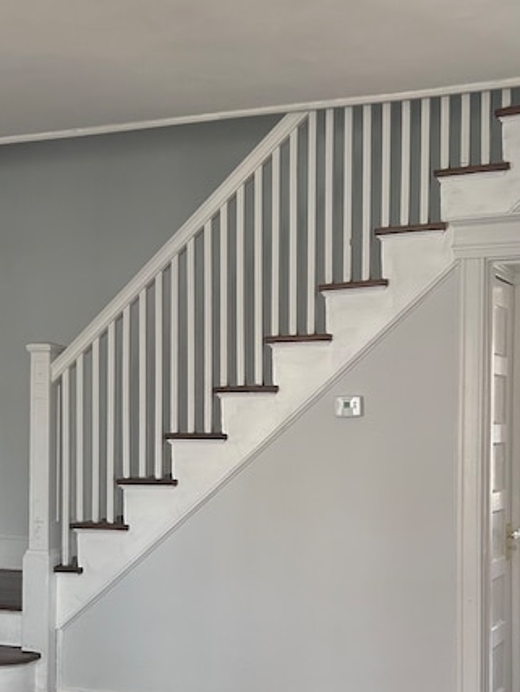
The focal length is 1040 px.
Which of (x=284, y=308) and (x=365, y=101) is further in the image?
(x=284, y=308)

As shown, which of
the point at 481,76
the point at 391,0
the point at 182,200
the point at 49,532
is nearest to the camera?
the point at 391,0

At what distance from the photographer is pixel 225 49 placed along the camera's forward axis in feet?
12.2

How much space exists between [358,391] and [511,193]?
965 mm

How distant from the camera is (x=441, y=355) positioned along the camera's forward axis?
4.07m

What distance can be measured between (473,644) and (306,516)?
86 centimetres

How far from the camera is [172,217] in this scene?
568cm

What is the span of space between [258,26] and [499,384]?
183 cm

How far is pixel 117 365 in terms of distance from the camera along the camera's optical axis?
17.0ft

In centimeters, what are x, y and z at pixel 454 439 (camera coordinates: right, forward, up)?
(76, 401, -37)

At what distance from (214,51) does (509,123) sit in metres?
1.15

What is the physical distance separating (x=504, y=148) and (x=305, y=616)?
6.66 feet

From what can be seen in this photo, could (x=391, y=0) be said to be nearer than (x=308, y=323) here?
Yes

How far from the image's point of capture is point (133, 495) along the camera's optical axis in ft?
15.1

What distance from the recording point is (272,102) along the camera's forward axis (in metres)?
4.26

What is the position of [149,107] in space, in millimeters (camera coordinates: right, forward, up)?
(-438, 4382, 951)

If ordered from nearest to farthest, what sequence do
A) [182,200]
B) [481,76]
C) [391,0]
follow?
[391,0]
[481,76]
[182,200]

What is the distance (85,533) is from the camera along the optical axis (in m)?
4.67

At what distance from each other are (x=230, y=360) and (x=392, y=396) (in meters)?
1.23

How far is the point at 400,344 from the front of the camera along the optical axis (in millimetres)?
4140

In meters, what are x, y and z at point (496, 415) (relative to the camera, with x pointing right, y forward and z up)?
(1.01, 4.39, -0.30)

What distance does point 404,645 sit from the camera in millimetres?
4033
